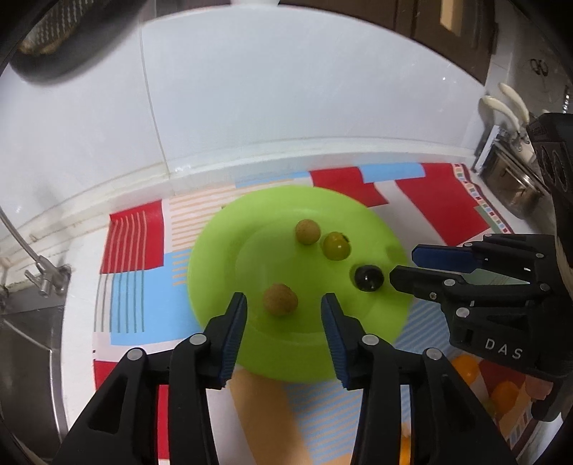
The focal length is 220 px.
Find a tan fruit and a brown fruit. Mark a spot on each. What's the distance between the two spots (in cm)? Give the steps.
Tan fruit: pixel (307, 231), depth ≈ 22.0 cm
Brown fruit: pixel (280, 298), depth ≈ 16.7 cm
Difference in the image plane ≈ 6.1 cm
Depth difference = 22.0 - 16.7 = 5.3 cm
Total distance = sqrt(difference in the image plane^2 + depth difference^2) = sqrt(6.1^2 + 5.3^2) = 8.1 cm
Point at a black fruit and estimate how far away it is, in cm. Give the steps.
Position in the image: (369, 278)
Edge pixels: (368, 264), (368, 292)
Apparent size = 292 - 264 = 28 px
Real size ≈ 2.5 cm
Distance = focal length * real size / apparent size = 220 * 2.5 / 28 = 19.6 cm
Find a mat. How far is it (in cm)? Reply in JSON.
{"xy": [136, 233], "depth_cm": 23.0}
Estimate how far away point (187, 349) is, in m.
0.071
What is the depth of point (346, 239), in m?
0.210
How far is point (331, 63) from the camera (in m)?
0.198
